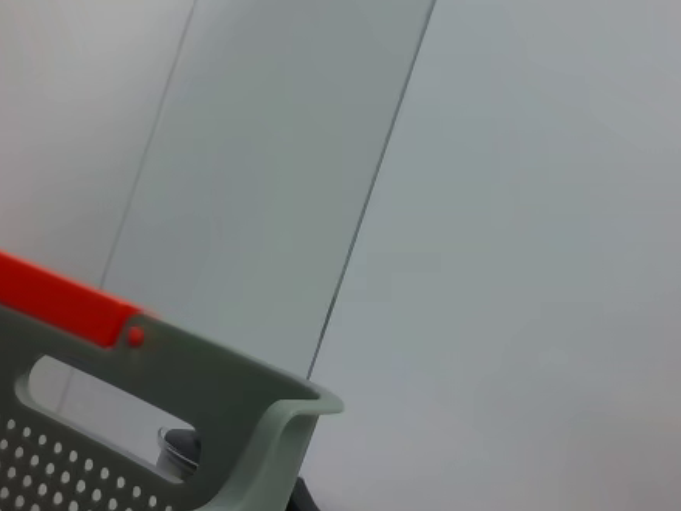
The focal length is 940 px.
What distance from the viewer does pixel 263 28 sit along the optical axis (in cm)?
69.5

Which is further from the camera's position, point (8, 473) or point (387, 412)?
point (387, 412)

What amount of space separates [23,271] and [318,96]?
38.9 cm

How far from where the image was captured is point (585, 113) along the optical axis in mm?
891

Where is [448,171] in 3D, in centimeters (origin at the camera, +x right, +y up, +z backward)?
(10.5, 8.3, -93.0)

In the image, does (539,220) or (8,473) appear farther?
(539,220)

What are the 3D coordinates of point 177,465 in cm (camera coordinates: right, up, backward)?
(-9.0, -11.6, -52.0)

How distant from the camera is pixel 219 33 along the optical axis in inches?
25.56

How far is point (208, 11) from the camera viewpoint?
63.2 cm

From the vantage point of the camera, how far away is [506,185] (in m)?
0.91

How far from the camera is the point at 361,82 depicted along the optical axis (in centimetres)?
85.7

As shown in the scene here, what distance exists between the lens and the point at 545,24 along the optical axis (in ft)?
2.97

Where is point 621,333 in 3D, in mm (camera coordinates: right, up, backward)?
(252, -70, -874)

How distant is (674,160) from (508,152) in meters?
0.14

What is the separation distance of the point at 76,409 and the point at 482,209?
0.45 m

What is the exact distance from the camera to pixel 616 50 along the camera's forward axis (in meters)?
0.88

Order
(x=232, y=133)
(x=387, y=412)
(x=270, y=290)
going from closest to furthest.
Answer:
(x=232, y=133), (x=270, y=290), (x=387, y=412)

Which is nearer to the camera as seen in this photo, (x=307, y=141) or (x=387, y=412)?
(x=307, y=141)

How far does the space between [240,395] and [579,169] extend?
22.57 inches

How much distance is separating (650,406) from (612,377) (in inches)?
1.57

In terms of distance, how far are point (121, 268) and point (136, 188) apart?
0.06 m

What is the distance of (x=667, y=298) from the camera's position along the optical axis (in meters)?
0.86

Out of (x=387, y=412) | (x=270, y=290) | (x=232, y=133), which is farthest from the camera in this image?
(x=387, y=412)
